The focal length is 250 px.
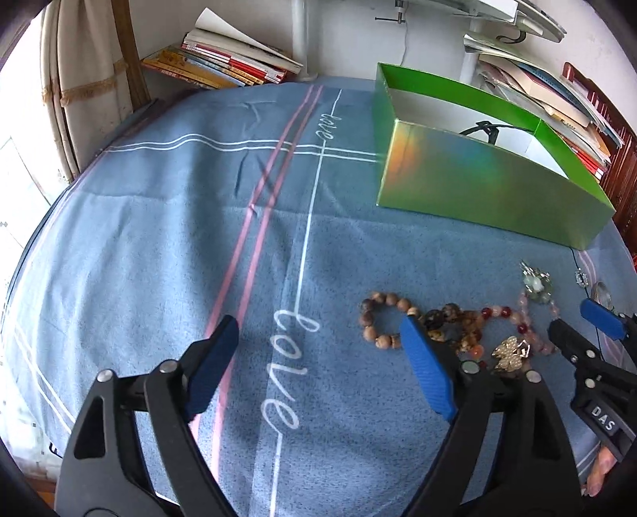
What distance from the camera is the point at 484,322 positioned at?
12.6 cm

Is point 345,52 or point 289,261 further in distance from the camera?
point 345,52

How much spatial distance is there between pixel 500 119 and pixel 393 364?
36.4cm

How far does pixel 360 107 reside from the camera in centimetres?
29.9

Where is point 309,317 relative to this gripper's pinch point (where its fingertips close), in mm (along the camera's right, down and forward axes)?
(-5, 1, 2)

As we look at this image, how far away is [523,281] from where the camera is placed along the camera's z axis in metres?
0.143

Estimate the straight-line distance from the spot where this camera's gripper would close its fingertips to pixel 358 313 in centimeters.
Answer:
2.3

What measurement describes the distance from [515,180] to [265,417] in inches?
8.51

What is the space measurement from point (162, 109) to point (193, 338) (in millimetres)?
460

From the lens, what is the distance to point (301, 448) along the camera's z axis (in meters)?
0.090

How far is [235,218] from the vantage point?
0.574 ft

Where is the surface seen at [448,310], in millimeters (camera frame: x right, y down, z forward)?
(75, 33, 125)

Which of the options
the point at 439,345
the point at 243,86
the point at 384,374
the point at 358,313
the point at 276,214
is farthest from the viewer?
the point at 243,86

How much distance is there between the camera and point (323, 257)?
0.511 feet

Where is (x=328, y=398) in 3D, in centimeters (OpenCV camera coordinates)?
(0.5, 7.3, 10.7)

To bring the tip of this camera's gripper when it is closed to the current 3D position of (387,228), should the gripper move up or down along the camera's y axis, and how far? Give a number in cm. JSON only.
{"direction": "up", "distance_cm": 5.2}

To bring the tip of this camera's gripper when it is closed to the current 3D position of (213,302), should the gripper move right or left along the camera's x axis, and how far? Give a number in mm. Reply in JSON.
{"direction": "left", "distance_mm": 62}

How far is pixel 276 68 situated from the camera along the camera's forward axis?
33.8cm

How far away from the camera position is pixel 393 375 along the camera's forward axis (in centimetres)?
11.3

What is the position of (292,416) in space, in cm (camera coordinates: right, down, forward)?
(-1.3, 8.1, 10.1)

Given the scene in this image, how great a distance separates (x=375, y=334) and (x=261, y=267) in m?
0.079

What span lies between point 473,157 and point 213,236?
18.5cm

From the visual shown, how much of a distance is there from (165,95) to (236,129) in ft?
0.999

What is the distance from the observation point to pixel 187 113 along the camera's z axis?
0.308 meters

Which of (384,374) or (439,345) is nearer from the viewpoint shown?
(439,345)

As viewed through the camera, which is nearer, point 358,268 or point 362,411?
point 362,411

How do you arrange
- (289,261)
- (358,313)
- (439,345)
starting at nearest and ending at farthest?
(439,345), (358,313), (289,261)
